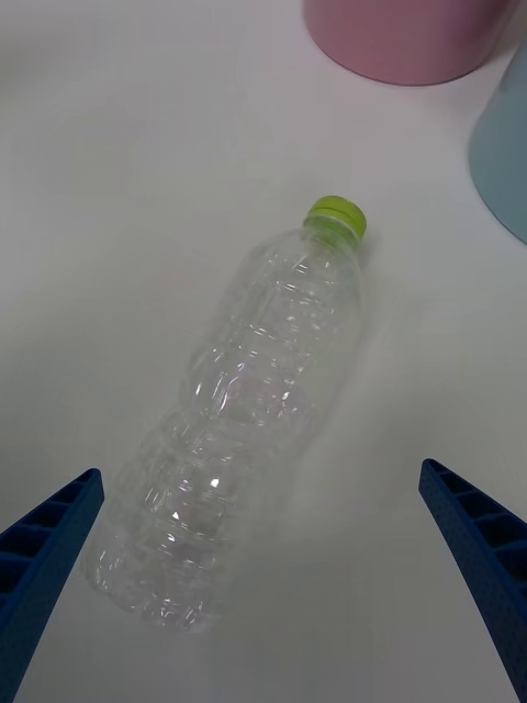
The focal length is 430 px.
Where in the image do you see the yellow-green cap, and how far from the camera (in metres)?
[337, 216], 0.213 metres

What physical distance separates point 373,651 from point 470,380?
142 millimetres

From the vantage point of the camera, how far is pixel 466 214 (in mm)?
266

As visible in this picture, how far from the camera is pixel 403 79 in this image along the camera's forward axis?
11.57 inches

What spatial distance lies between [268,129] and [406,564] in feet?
0.893

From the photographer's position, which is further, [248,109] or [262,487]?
[248,109]

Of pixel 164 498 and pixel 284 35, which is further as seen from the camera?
pixel 284 35

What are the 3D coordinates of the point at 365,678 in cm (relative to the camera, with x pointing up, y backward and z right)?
(-14.5, -19.1, 4.8)

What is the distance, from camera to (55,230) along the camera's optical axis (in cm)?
26.3

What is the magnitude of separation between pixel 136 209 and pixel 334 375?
158 millimetres

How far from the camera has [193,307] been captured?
0.247 meters

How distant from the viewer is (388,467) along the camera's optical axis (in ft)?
0.720

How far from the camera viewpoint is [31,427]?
0.226 m

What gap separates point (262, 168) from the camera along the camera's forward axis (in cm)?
27.7

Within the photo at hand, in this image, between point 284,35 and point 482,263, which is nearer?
point 482,263

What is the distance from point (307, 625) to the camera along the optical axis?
19.7 centimetres

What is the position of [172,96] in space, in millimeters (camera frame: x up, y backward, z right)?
(179, -296, -59)

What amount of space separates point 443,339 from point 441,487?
0.135m
